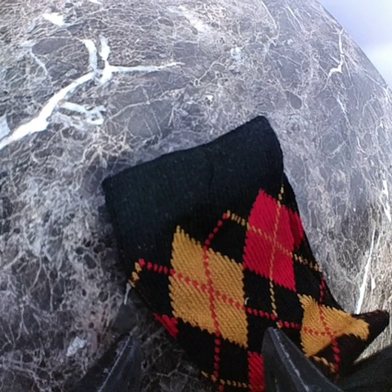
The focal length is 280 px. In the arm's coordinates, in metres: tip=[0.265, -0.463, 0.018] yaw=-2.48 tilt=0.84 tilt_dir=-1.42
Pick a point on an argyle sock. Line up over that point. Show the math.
Argyle sock: pixel (233, 261)
Spot straight below the gripper: (183, 338)
Gap right in the image ~ 0.025 m
Gap up in the image ~ 0.032 m
Image right, in the arm's axes = (cos(yaw), sin(yaw)) = (cos(-2.48), sin(-2.48)) = (-0.789, -0.614)
Image up, in the arm's axes = (-sin(yaw), cos(yaw)) = (0.614, -0.789)
Move = gap right * image right + gap up * image up = 0.025 * (-0.789, -0.614) + 0.032 * (0.614, -0.789) = (0.000, -0.041) m
Target = tip + move = (0.265, -0.463) + (0.000, -0.041) = (0.265, -0.504) m
Distance to move = sqrt(0.000**2 + (-0.041)**2) = 0.041 m
Lined up already (within 0.02 m)? 0.041 >= 0.02, so no
